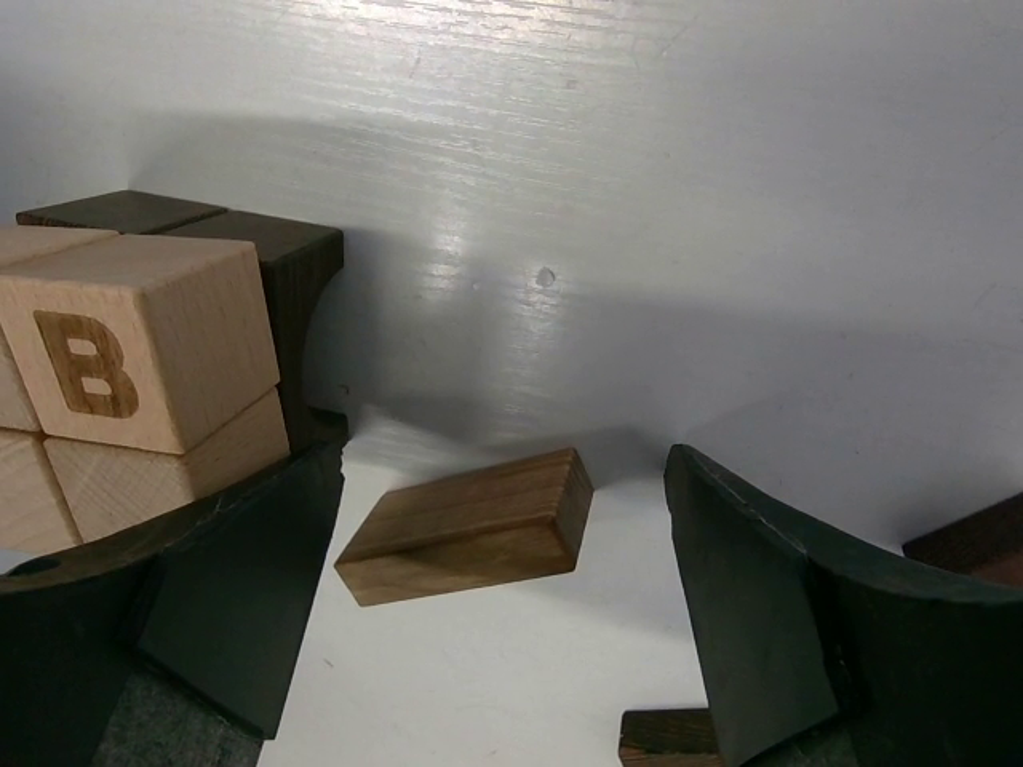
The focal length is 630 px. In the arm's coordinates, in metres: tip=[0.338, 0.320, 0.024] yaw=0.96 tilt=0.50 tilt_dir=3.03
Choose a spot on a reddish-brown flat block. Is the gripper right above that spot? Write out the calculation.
Reddish-brown flat block: pixel (464, 524)
Going straight down, the gripper lands at: (513, 436)
Gap right in the image ≈ -0.005 m
Gap up in the image ≈ -0.010 m
Image right, in the arm's axes = (cos(yaw), sin(yaw)) = (cos(0.96), sin(0.96)) = (0.574, 0.819)
Image up, in the arm's axes = (-sin(yaw), cos(yaw)) = (-0.819, 0.574)
Move = gap right × image right + gap up × image up = -0.005 × (0.574, 0.819) + (-0.010) × (-0.819, 0.574) = (0.005, -0.010) m
New position = tip + move = (0.338, 0.320) + (0.005, -0.010) = (0.343, 0.310) m
Distance to move = √(0.005² + (-0.010)²) = 0.011 m
Lined up (within 0.02 m)? 0.011 < 0.02, so yes
